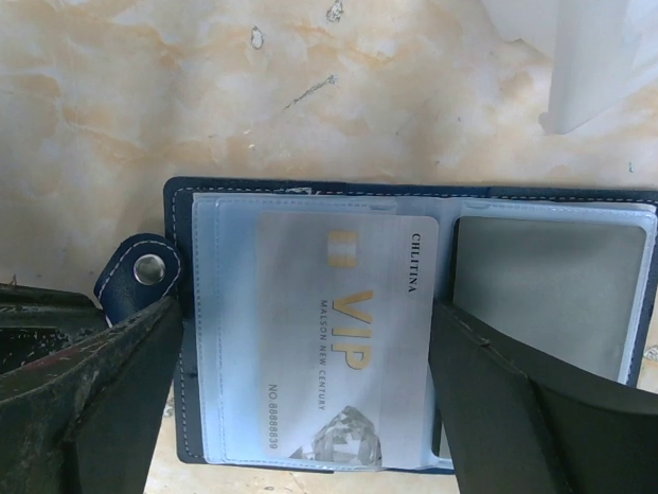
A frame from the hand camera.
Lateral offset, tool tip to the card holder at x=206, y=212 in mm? left: 31 mm
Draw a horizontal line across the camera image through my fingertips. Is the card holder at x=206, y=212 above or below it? above
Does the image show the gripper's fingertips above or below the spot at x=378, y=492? above
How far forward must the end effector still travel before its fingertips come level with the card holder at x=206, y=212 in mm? 20 mm
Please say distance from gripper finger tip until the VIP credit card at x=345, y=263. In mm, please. 19 mm
